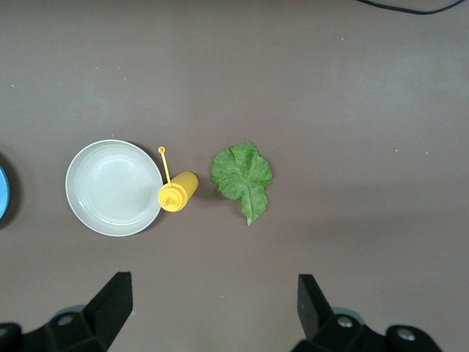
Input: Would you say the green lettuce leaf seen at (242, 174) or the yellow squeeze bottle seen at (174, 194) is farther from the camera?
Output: The green lettuce leaf, by depth.
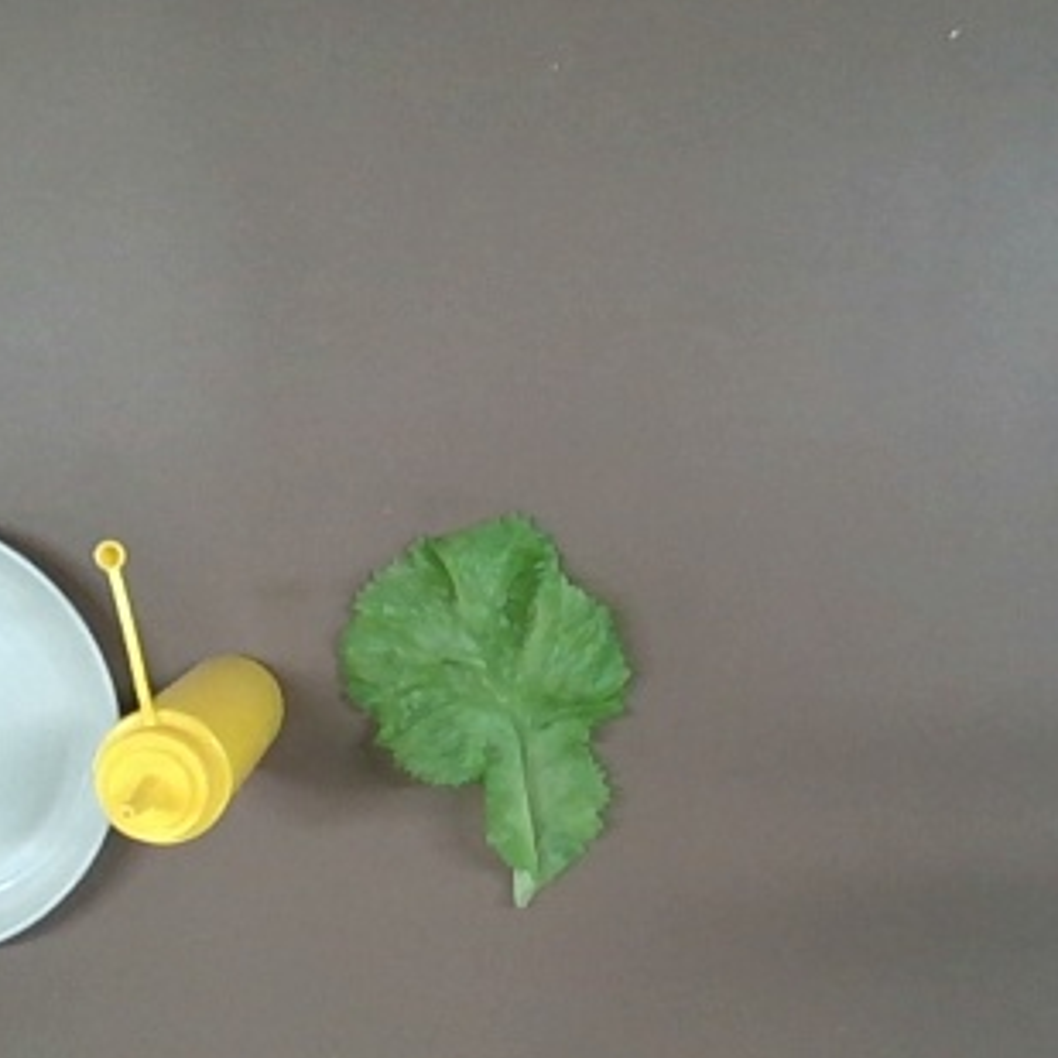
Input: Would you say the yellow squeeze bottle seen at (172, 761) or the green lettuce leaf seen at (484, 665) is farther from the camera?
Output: The green lettuce leaf, by depth.
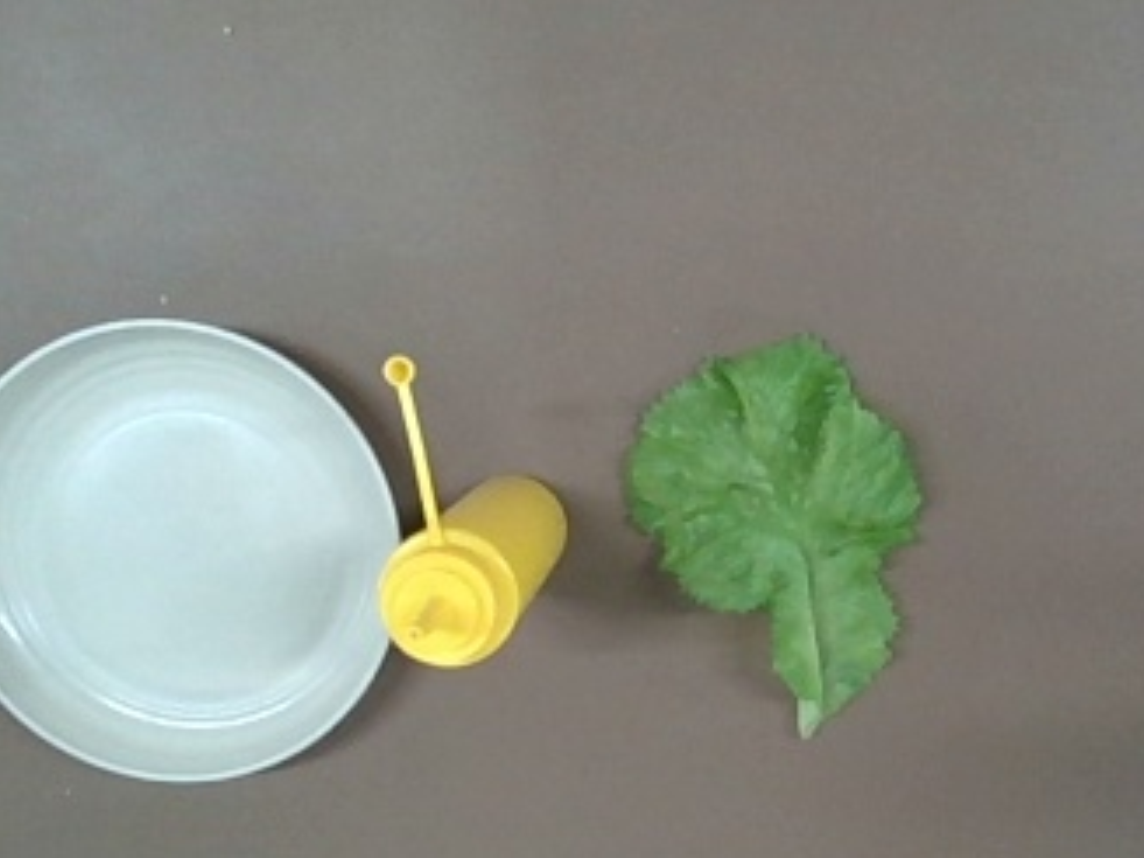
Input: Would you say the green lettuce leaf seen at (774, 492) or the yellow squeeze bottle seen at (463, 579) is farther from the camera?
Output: The green lettuce leaf, by depth.
